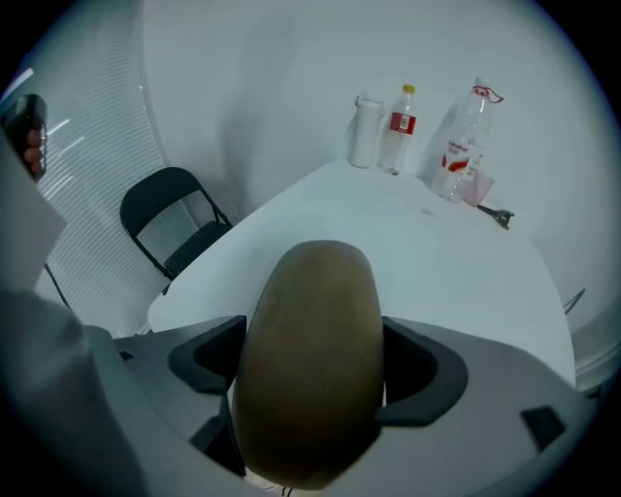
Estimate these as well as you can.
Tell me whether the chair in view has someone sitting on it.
No, it's empty.
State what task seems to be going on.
A gripper seems to be holding a brownish rounded object at a white table, perhaps to move or place it.
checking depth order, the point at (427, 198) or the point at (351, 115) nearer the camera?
The point at (427, 198)
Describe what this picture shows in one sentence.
A fisheye view shows a gripper with black fingertips around a brownish rounded object, in front of a white table with bottles and a white cylindrical container near the wall, and a black folding chair beside it.
